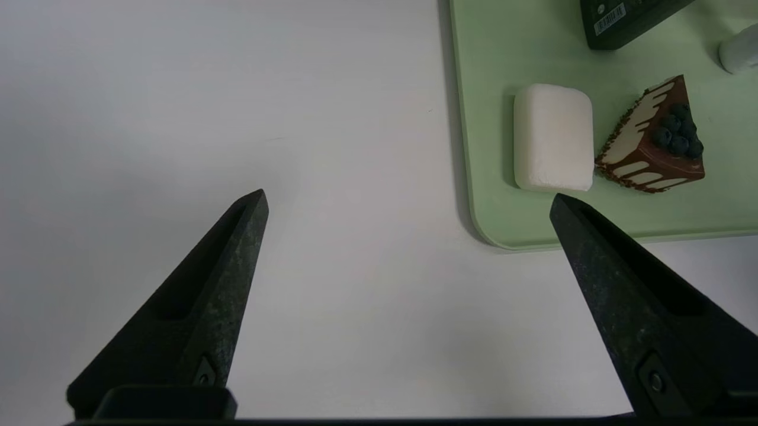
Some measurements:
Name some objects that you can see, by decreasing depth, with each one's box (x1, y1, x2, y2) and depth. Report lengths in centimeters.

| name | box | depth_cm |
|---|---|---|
| green tray | [451, 0, 758, 250] | 33.1 |
| white rounded block | [513, 84, 594, 192] | 29.7 |
| chocolate cake slice | [595, 75, 705, 193] | 29.4 |

